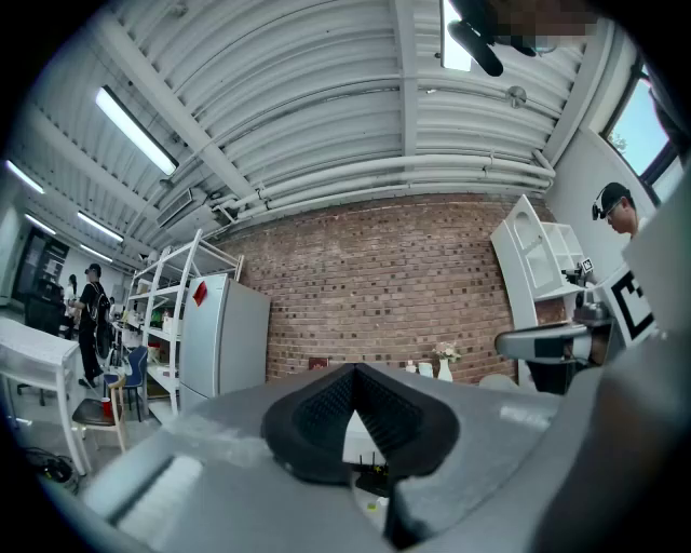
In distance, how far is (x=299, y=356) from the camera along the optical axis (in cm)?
126.8

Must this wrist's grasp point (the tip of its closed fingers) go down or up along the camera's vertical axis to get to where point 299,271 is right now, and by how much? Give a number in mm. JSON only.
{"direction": "up", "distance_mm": 129}

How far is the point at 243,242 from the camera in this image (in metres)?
1.92

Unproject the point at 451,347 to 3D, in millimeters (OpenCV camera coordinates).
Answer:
(673, 446, 922)

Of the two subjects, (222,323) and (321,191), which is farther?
(321,191)

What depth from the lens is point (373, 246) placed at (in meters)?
1.45

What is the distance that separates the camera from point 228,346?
0.91 meters

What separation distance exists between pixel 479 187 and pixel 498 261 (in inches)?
34.17

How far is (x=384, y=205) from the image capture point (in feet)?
5.19

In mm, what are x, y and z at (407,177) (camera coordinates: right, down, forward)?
(539, -944, 1318)

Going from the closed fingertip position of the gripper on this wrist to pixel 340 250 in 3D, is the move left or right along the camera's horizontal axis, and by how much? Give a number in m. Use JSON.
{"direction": "left", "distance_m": 0.089}

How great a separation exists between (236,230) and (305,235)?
125.2 cm

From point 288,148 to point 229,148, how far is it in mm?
679

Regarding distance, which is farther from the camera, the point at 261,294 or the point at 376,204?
the point at 376,204

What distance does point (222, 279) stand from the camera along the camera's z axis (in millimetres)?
958

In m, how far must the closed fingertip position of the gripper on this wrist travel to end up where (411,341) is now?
1.18

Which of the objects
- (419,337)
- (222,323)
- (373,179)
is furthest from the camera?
(373,179)

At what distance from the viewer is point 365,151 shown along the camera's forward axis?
1.44 meters

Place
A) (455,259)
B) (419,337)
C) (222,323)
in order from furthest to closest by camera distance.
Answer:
(455,259)
(419,337)
(222,323)

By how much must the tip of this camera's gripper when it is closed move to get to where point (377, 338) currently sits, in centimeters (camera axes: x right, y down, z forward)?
(20.5, 39.7, 107.6)

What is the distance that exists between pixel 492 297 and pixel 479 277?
0.20 m

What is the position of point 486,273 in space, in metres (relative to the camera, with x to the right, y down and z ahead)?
(1.150, -0.047, 1.132)

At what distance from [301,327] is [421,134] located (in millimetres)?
2169

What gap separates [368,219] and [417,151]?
898mm

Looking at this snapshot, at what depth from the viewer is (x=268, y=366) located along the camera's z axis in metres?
1.29

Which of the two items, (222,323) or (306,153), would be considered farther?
(306,153)

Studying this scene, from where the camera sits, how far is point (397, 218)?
4.897ft
